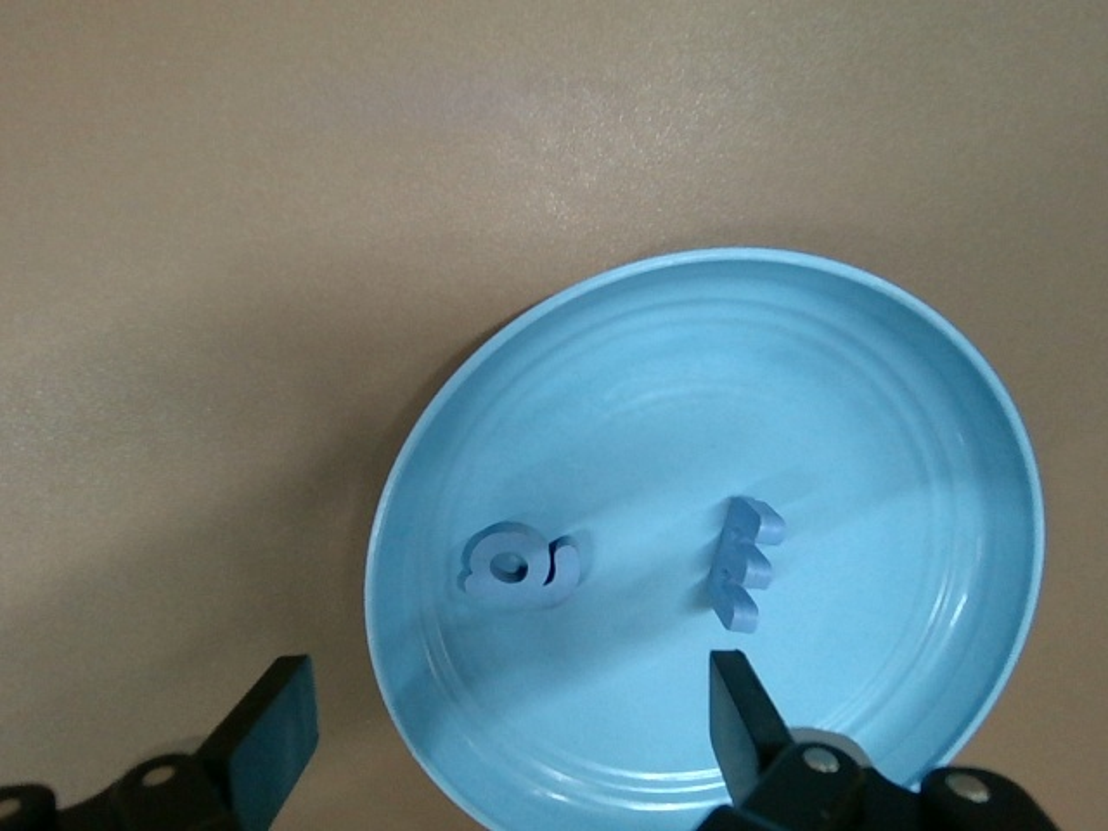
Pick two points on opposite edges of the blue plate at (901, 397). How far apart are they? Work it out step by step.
Physical span ≈ 19.0 cm
Opposite edges: (366, 605), (1037, 471)
Span in pixels = sqrt((1037 - 366)^2 + (605 - 471)^2) = 684 px
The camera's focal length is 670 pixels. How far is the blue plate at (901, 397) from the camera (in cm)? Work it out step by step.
Depth = focal length * physical span / span in pixels = 670 * 19.0 / 684 = 18.6 cm
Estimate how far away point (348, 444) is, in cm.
19.5
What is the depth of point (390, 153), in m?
0.178
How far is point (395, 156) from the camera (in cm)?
17.8
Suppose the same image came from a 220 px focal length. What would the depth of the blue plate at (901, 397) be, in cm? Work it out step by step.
Depth = focal length * physical span / span in pixels = 220 * 19.0 / 684 = 6.1 cm
